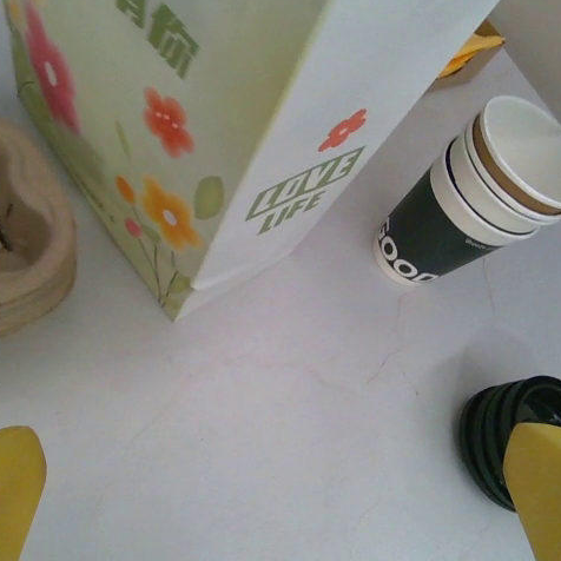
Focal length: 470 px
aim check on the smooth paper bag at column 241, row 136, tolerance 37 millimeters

No

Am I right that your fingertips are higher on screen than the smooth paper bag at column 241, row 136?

No

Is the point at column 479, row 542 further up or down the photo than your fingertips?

Down

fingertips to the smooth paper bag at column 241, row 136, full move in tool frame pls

11 millimeters left, 47 millimeters up, 96 millimeters forward

